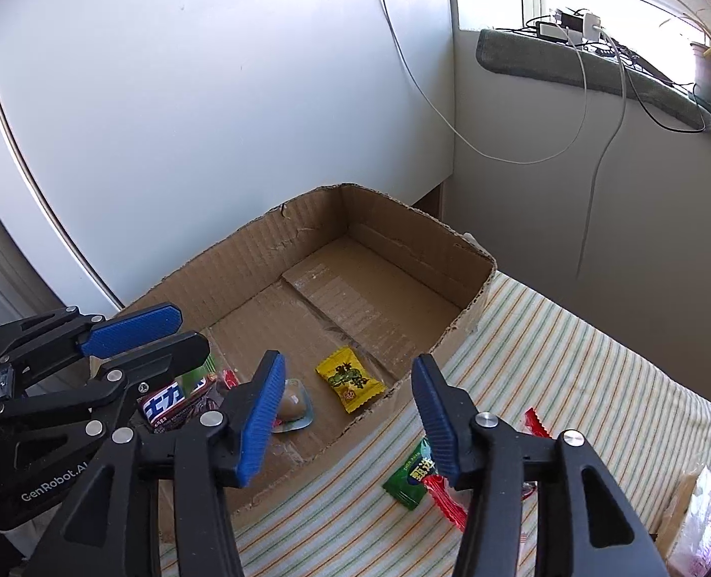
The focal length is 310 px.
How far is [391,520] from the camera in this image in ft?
0.463

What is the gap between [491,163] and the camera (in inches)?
20.23

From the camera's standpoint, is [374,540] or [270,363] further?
[374,540]

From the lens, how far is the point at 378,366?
0.666 ft

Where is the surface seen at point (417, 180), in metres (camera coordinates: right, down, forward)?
(0.111, -0.193, 0.523)

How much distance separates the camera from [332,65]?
282 mm

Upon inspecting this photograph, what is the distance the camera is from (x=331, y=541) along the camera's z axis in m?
0.134

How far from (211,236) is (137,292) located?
0.096 metres

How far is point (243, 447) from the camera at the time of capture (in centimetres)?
6.6

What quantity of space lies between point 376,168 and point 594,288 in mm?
474

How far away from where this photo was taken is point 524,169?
18.47 inches

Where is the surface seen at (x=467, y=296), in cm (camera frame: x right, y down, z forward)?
(8.2, 0.6, 21.6)

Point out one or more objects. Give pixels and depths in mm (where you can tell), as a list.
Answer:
- open cardboard box (474,295)
- green packet (408,481): 152 mm
- striped cloth (569,366): 184 mm
- yellow packet (350,378): 193 mm
- red packet (447,504): 127 mm
- blue-and-white bar (165,401): 162 mm

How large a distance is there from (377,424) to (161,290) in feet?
0.598

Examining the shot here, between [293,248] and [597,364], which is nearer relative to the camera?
[597,364]

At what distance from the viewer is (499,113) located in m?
0.435

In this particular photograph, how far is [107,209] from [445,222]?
0.670 metres

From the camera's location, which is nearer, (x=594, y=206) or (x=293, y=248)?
(x=293, y=248)
